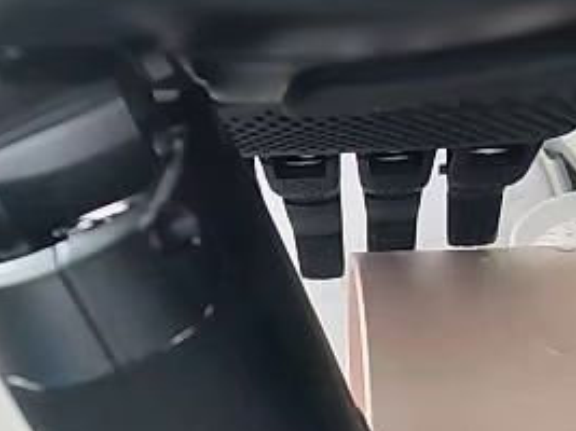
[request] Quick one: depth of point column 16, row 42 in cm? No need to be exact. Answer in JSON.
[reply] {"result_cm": 6}
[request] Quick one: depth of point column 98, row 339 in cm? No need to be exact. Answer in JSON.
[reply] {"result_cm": 6}
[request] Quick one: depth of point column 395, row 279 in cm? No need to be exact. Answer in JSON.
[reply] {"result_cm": 13}
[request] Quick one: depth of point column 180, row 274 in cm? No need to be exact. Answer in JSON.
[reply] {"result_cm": 6}
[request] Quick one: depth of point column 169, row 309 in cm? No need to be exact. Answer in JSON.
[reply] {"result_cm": 6}
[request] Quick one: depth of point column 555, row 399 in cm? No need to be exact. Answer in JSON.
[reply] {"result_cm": 11}
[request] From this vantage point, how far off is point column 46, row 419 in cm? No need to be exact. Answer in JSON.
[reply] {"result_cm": 7}
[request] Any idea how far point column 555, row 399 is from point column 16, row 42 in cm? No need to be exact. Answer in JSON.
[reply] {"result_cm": 10}
